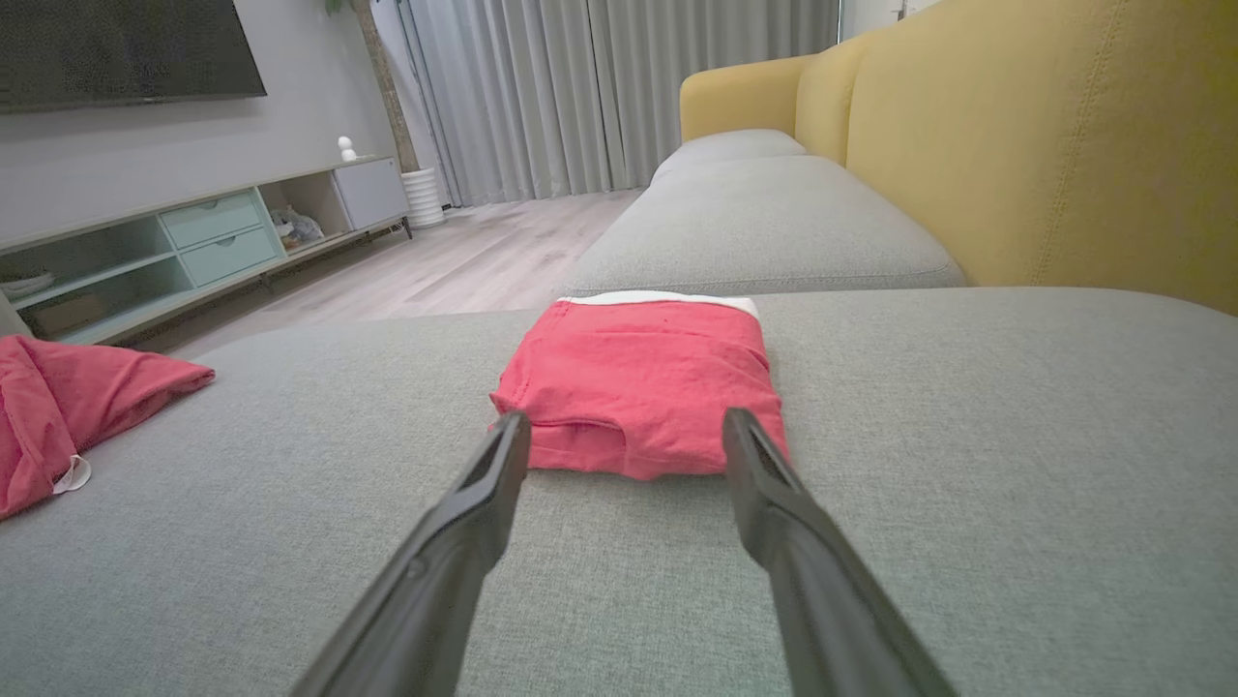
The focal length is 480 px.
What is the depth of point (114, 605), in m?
0.235
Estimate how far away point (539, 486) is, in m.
0.253
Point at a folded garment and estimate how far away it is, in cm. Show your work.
Pixel: (642, 383)
Endpoints: (491, 397), (769, 373)
Apparent size = √((769 - 491)² + (397 - 373)²) = 279 px
Physical size ≈ 15.6 cm
Distance from the camera = focal length × physical size / apparent size = 480 × 15.6 / 279 = 26.8 cm
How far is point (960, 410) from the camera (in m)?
0.262
